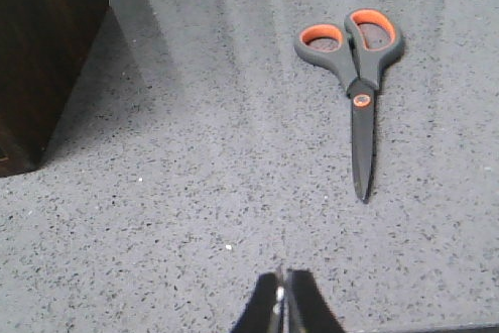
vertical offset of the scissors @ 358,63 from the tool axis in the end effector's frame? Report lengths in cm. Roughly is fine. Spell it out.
up: two centimetres

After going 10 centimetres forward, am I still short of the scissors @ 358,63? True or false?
true

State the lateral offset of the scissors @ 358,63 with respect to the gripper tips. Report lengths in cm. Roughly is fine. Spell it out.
right: six centimetres

